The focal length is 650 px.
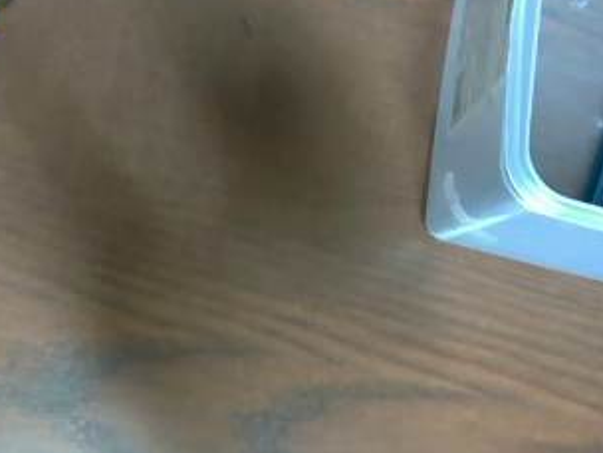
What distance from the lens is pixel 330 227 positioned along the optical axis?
0.988 ft

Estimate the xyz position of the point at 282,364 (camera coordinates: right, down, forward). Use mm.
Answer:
(-9, 61, 281)

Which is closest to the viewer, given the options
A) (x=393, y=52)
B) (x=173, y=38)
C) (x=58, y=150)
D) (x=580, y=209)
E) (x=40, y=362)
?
(x=580, y=209)

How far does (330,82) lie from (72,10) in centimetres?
12.6

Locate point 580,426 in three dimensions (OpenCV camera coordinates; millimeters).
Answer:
(129, 93, 308)

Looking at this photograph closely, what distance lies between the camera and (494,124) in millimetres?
238

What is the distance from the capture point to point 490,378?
0.992 feet

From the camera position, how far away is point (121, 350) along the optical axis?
10.46 inches

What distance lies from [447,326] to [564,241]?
6.8 centimetres

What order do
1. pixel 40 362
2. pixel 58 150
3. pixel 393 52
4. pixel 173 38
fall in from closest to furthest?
pixel 40 362
pixel 58 150
pixel 173 38
pixel 393 52

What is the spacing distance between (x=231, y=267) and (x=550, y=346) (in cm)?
15.6

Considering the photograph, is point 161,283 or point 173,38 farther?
point 173,38

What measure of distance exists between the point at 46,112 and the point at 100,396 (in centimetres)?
12.8

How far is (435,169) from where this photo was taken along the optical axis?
30.7cm

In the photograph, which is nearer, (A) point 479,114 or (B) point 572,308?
(A) point 479,114

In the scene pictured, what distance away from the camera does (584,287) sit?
1.065ft

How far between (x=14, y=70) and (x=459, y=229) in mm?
209

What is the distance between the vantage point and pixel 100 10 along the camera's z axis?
300 mm

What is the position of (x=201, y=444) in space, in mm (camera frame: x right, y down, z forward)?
(-43, 92, 265)

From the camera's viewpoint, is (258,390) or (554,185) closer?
(258,390)

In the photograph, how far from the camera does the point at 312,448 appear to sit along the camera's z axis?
0.904ft

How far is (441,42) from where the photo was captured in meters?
0.34
